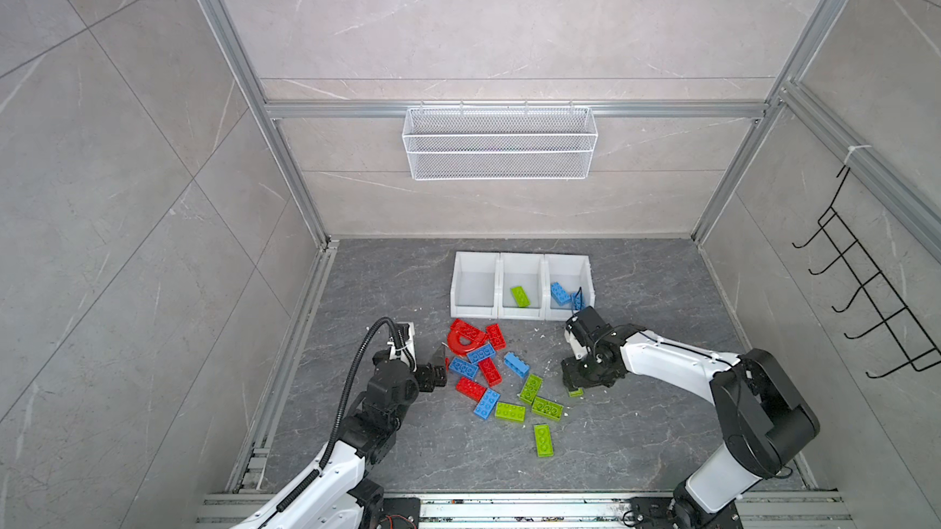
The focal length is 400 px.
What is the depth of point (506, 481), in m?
0.798
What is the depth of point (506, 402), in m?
0.887
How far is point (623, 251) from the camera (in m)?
1.202
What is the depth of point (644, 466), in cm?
82.0
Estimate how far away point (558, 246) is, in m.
1.218
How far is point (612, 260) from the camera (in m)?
1.181
